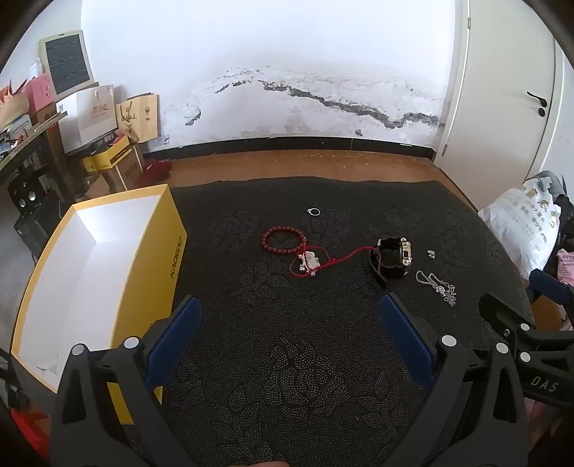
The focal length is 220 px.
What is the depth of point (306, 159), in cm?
147.3
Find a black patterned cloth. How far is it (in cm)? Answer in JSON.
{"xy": [291, 370], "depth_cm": 21.6}
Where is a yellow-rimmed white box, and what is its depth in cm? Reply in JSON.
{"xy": [104, 278], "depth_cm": 27.8}
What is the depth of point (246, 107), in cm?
132.5
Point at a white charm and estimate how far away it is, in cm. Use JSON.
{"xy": [311, 261], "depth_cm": 31.3}
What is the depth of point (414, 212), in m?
0.41
